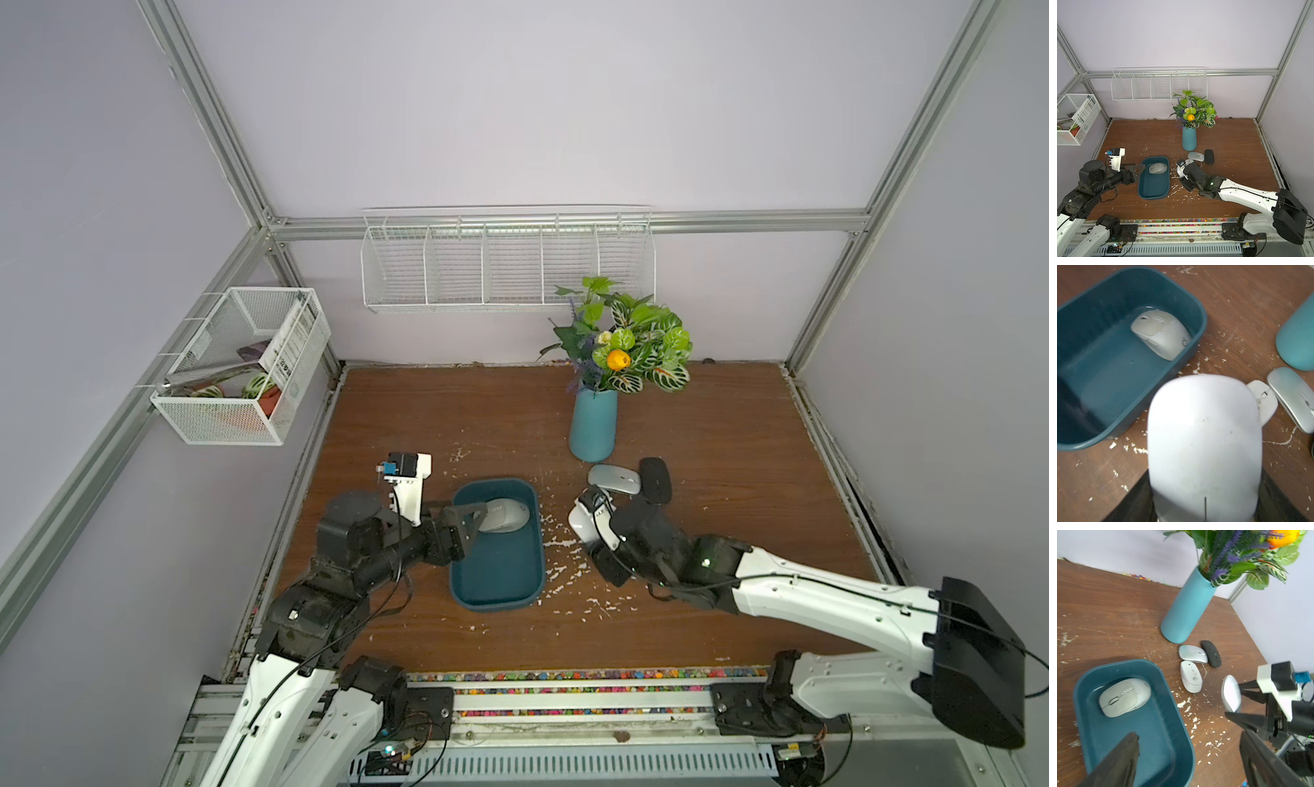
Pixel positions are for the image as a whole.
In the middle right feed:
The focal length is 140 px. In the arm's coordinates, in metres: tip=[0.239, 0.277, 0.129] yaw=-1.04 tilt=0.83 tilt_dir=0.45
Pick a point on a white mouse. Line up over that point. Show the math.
White mouse: pixel (1203, 443)
Spot straight below the gripper: (1203, 473)
Error right in the picture: about -0.003 m
Error up in the picture: about 0.016 m
Picture right, in the arm's axes = (cos(yaw), sin(yaw)) = (cos(-1.04), sin(-1.04)) = (0.506, -0.862)
Picture up, in the arm's axes = (-sin(yaw), cos(yaw)) = (0.862, 0.506)
Move = error right * picture right + error up * picture up = -0.003 * (0.506, -0.862) + 0.016 * (0.862, 0.506) = (0.012, 0.011) m
Goal = tip + move = (0.239, 0.277) + (0.012, 0.011) = (0.251, 0.288) m
Distance to move = sqrt(0.012^2 + 0.011^2) = 0.016 m
Lined up before the move (within 0.02 m)? 0.016 < 0.02, so yes
